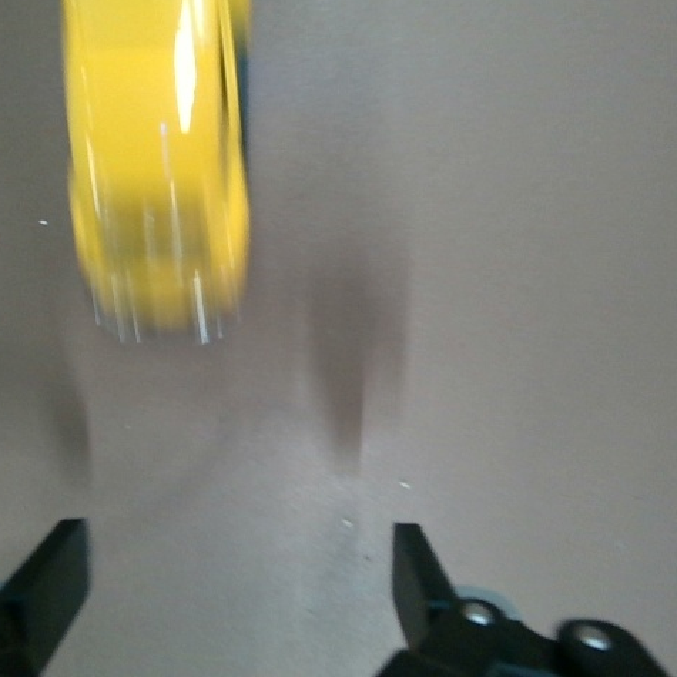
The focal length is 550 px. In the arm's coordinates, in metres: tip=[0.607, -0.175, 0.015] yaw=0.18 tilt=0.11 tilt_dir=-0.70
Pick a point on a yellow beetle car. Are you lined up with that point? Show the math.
Yellow beetle car: pixel (156, 60)
Going straight down, the gripper lands at: (244, 514)
Gap right in the picture ≈ -0.014 m
Gap up in the picture ≈ 0.123 m
Picture right, in the arm's axes = (cos(yaw), sin(yaw)) = (cos(0.18), sin(0.18)) = (0.984, 0.179)
Picture up, in the arm's axes = (-sin(yaw), cos(yaw)) = (-0.179, 0.984)
Move = gap right · picture right + gap up · picture up = -0.014 · (0.984, 0.179) + 0.123 · (-0.179, 0.984) = (-0.036, 0.119) m
Target = tip + move = (0.607, -0.175) + (-0.036, 0.119) = (0.571, -0.056) m
Length of the move = √((-0.036)² + 0.119²) = 0.124 m
Lined up (within 0.02 m)? 0.124 ≥ 0.02, so no
